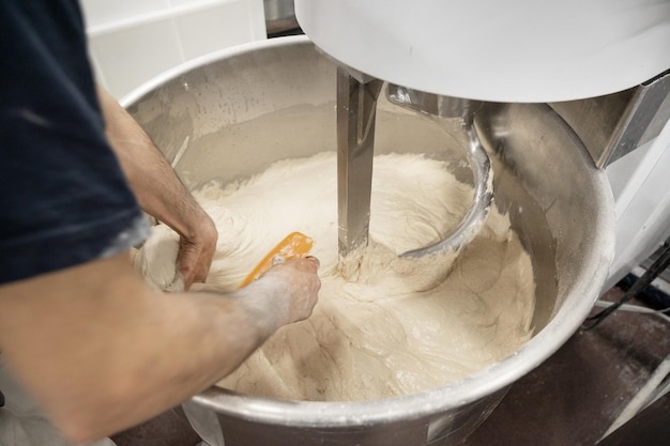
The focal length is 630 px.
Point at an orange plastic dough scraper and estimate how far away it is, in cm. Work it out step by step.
Pixel: (282, 252)
Opposite edges: (240, 285), (307, 236)
Span in pixels = √((307 - 240)² + (285 - 236)²) = 83 px
Real span ≈ 12.0 cm
Distance = focal length · real span / span in pixels = 630 · 12.0 / 83 = 91.1 cm
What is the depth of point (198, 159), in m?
0.938
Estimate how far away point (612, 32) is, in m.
0.509
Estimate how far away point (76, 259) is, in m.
0.389
